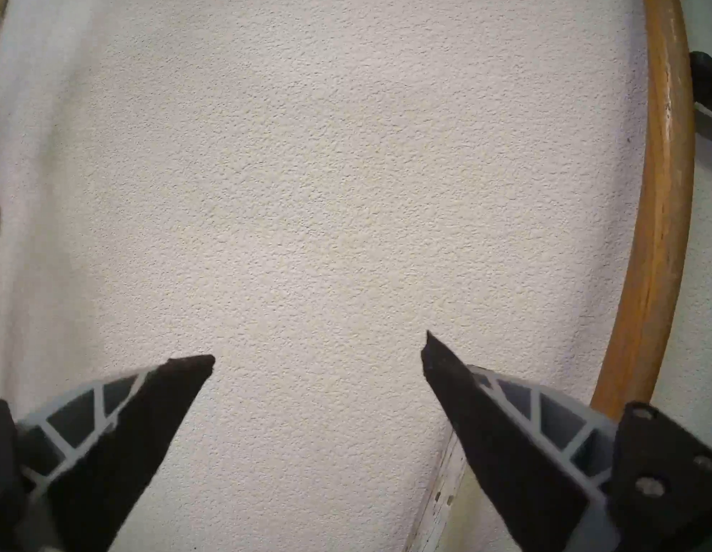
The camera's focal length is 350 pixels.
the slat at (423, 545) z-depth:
0.234 m
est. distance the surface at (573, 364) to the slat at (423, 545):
0.177 m
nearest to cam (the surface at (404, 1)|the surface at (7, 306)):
the surface at (404, 1)
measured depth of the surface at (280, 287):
0.308 m
